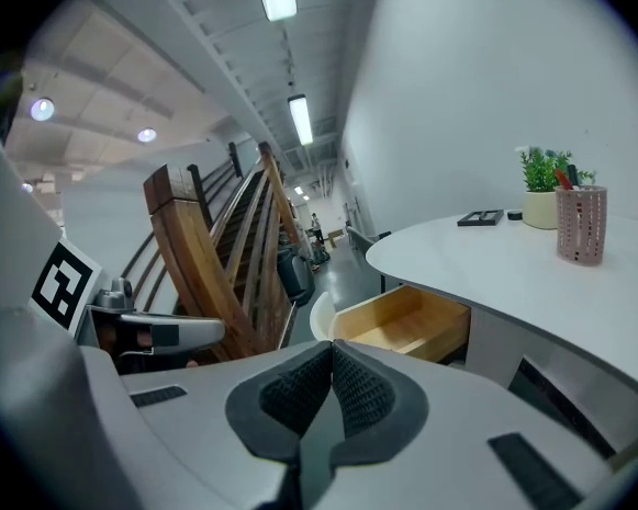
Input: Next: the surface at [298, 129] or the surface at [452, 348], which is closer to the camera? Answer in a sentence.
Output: Depth-wise, of the surface at [298, 129] and the surface at [452, 348], the nearer is the surface at [452, 348].
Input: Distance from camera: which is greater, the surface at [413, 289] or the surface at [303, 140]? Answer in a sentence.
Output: Given the surface at [413, 289] and the surface at [303, 140], the farther one from the lens is the surface at [303, 140].
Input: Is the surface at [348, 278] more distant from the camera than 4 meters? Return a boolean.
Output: false
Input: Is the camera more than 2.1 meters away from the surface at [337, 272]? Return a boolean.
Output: true
